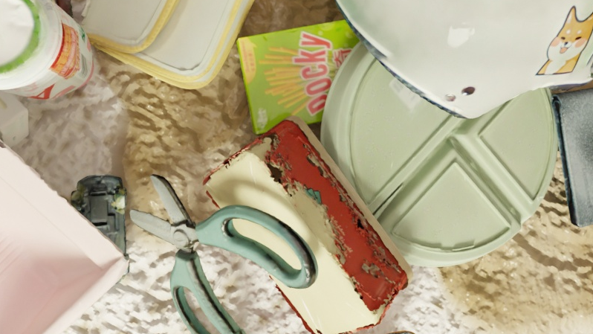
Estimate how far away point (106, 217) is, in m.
0.538
